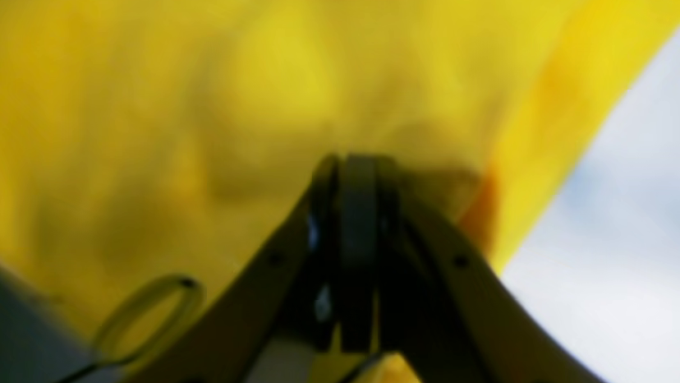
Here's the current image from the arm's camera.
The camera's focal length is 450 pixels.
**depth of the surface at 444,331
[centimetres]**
Approximately 7.2 cm

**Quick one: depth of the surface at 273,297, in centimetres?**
Approximately 7.4 cm

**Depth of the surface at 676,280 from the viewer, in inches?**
Approximately 4.2 in

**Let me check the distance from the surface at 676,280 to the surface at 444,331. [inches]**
Approximately 3.0 in

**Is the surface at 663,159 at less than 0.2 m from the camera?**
Yes

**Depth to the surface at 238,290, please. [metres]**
Approximately 0.076 m

